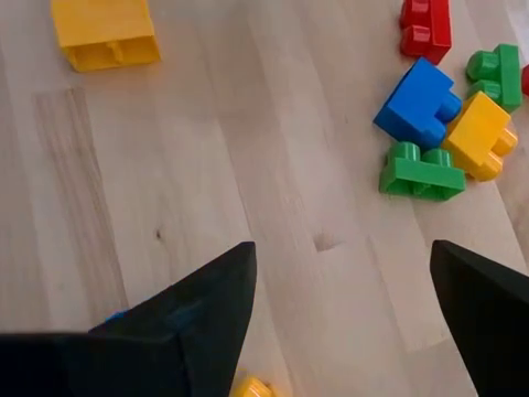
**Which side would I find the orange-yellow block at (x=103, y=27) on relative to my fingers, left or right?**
It's left for the orange-yellow block at (x=103, y=27).

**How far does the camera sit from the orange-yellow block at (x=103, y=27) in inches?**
It's about 9.9 in away.

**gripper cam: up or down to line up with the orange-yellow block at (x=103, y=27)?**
Up from the camera's view.

